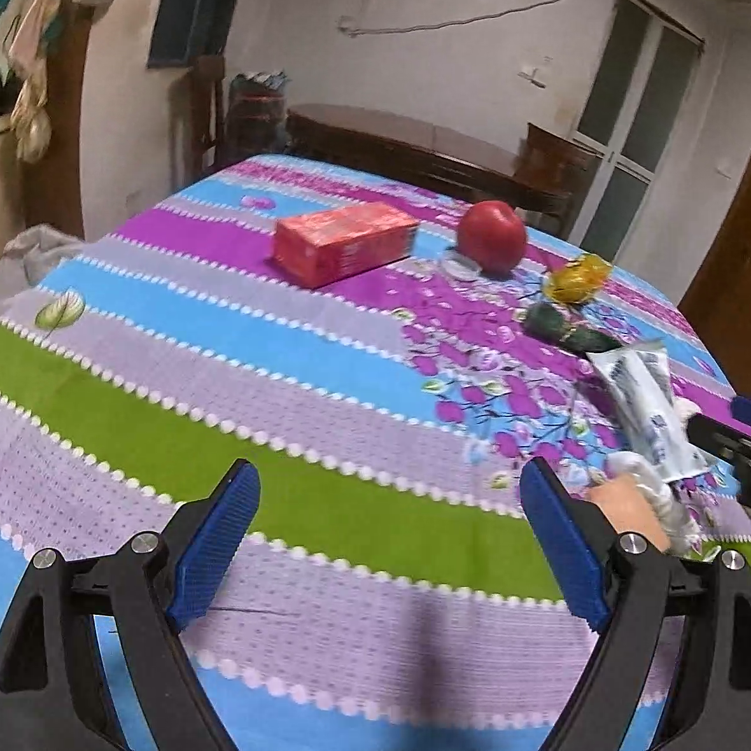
Grasp planning: width of the red apple? In millimetres, please. A rough figure will do. Write numbers in words.
seventy-four millimetres
At what distance from the camera does the red apple appear? In millimetres, please. A rough figure will do. Write numbers in words.
three hundred sixty-five millimetres
